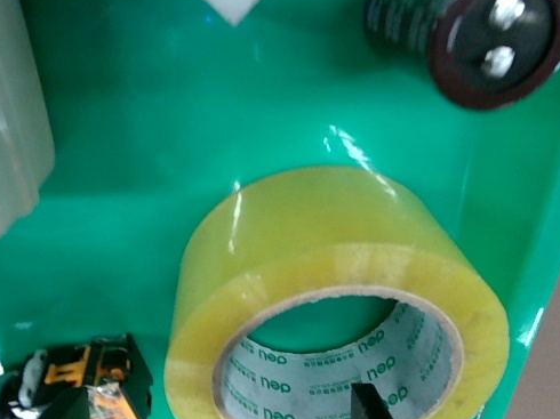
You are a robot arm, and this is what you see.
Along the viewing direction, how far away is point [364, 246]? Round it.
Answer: It's roughly 11 cm from the lens.
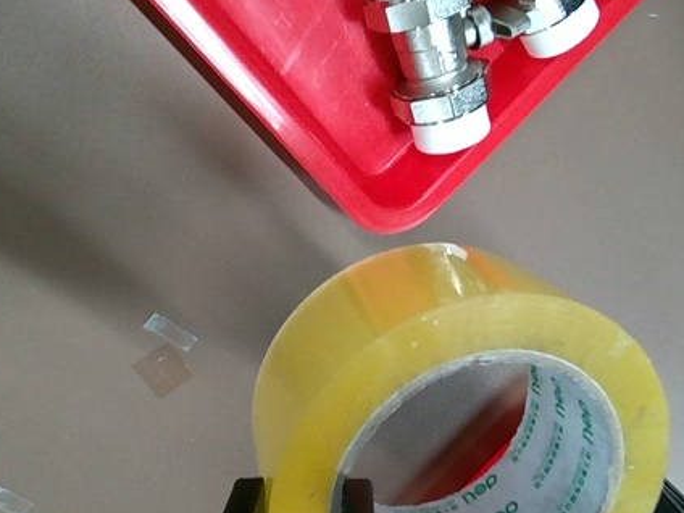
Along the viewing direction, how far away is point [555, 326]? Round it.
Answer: It's roughly 13 cm from the lens.
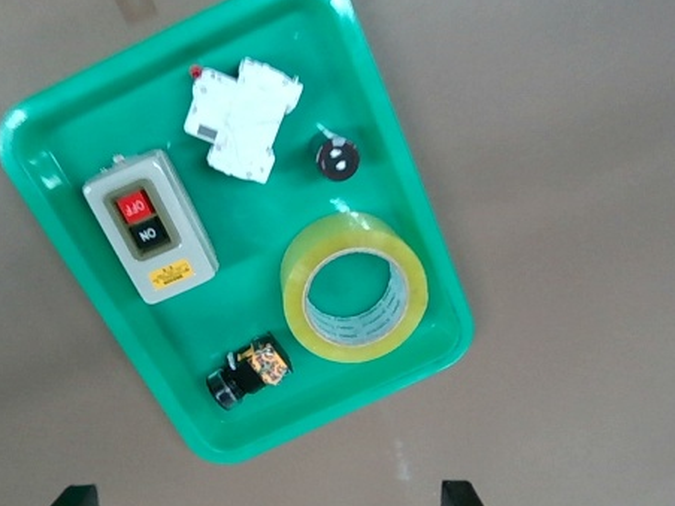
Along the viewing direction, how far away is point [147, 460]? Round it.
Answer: It's roughly 50 cm from the lens.
